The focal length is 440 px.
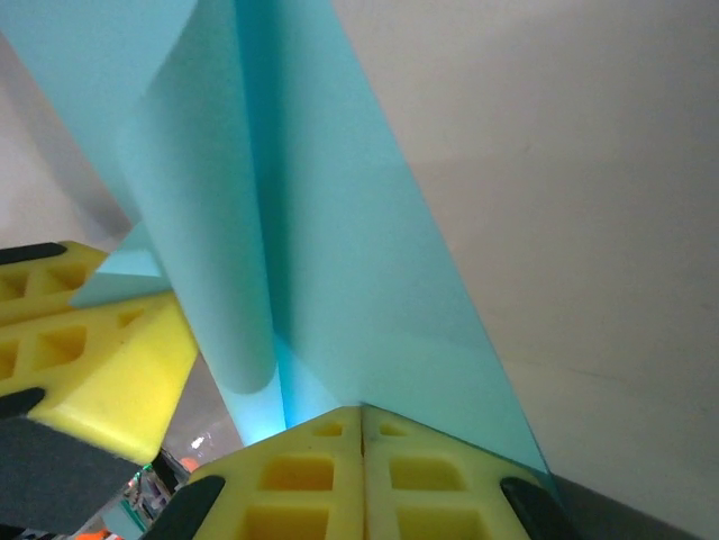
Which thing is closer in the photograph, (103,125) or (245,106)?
(245,106)

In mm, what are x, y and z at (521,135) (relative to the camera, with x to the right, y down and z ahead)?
(17, -14, 45)

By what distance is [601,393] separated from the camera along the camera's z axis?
0.053m

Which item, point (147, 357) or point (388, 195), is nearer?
point (388, 195)

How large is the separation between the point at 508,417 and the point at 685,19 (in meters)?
0.052

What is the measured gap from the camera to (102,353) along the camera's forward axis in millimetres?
95

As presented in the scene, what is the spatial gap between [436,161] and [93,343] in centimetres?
8.6

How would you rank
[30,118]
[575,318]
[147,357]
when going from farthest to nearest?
[30,118] → [147,357] → [575,318]

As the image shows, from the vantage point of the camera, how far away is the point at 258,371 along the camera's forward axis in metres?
0.104

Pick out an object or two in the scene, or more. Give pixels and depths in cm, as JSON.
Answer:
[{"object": "paper", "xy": [337, 259], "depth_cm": 7.1}]

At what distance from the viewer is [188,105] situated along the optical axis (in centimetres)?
6.0

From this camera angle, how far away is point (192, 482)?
6.2 cm

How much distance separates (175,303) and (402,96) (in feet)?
0.266

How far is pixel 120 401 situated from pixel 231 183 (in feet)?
0.196

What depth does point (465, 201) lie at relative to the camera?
0.053m

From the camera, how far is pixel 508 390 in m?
0.063

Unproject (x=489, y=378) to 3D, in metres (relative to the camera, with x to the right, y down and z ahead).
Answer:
(0.019, 0.016, 0.064)

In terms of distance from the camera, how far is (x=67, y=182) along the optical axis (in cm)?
16.9
